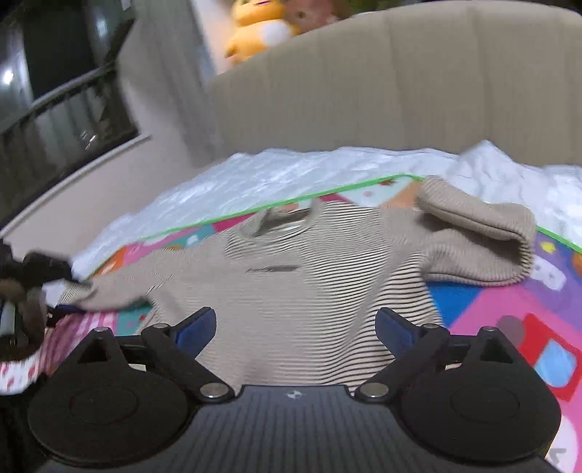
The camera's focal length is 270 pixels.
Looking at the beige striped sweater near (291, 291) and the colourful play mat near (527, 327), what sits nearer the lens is the colourful play mat.
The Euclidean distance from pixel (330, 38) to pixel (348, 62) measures 7.9 cm.
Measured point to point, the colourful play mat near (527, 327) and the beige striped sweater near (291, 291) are 21.7 cm apart.
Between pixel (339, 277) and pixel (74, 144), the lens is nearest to pixel (339, 277).
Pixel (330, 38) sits 49.3 cm from the camera.
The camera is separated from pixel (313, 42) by 52.3 cm.
